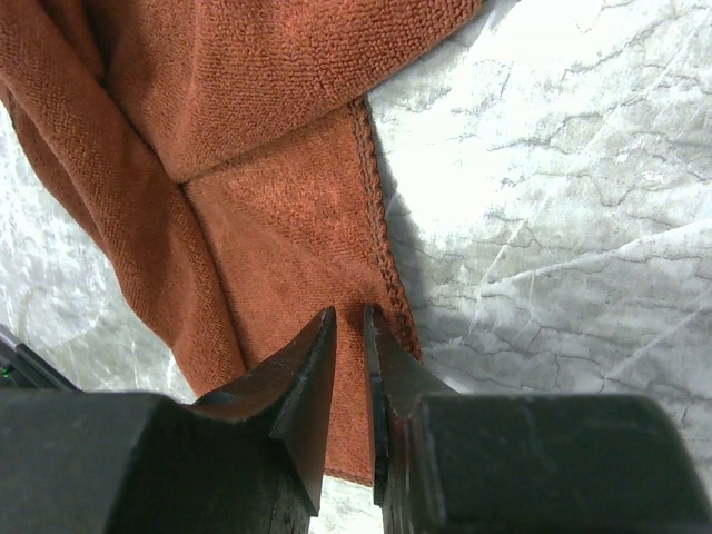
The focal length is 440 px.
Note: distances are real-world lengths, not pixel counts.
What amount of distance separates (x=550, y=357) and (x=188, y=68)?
14.4 centimetres

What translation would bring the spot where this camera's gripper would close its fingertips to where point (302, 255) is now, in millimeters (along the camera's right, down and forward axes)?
(-17, -22, 4)

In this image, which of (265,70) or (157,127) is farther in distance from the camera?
(157,127)

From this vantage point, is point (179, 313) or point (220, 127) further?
point (179, 313)

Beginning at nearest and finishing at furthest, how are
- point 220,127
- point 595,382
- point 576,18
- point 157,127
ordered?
point 576,18 → point 595,382 → point 220,127 → point 157,127

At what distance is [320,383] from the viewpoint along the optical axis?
10.7cm

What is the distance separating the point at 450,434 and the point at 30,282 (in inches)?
16.57

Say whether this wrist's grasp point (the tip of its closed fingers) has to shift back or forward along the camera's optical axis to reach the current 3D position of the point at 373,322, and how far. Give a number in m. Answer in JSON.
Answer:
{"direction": "back", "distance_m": 0.022}

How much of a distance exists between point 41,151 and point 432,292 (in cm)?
16.8

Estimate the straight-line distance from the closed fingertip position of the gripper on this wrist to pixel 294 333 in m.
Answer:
0.034

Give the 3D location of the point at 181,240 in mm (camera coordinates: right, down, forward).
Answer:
(-76, -10, 180)

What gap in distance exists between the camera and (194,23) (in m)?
0.135

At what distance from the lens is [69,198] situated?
0.613ft

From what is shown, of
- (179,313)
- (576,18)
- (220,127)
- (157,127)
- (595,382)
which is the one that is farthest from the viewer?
(179,313)

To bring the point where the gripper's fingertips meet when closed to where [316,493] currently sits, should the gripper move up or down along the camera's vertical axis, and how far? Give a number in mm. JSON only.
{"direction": "down", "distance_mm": 35}

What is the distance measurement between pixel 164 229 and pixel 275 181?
62 millimetres

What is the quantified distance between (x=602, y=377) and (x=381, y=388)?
6.7 centimetres

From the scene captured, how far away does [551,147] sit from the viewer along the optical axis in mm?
102

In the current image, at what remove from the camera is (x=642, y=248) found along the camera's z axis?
0.098 metres

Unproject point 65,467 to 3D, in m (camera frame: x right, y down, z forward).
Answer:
(-0.021, 0.014, 0.031)

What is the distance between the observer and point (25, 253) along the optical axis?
333 mm

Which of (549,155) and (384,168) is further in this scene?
(384,168)

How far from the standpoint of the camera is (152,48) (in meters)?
0.152

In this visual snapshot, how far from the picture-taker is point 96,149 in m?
0.158

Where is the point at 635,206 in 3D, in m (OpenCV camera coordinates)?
(0.060, -0.013, 0.096)

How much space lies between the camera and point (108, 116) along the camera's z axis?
0.162 m

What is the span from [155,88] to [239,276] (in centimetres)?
7.7
